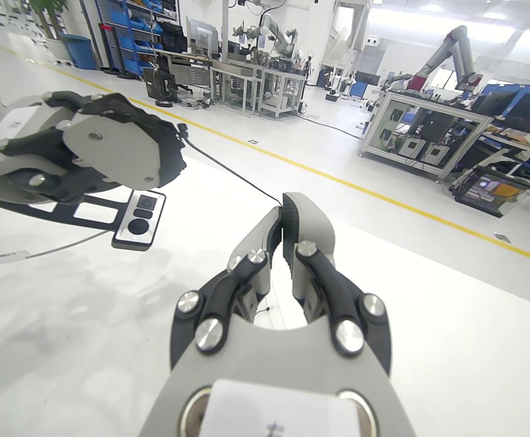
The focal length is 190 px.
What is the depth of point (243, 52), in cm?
358.9
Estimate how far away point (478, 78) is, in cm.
224.3
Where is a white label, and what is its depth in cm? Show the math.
Pixel: (240, 409)
Endpoints: (207, 408), (355, 408)
Span in pixels = 355 − 207 = 148 px
Real span ≈ 3.4 cm
Distance from the camera = focal length × real span ÷ span in pixels = 190 × 3.4 ÷ 148 = 4.4 cm
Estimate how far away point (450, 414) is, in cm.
20.8
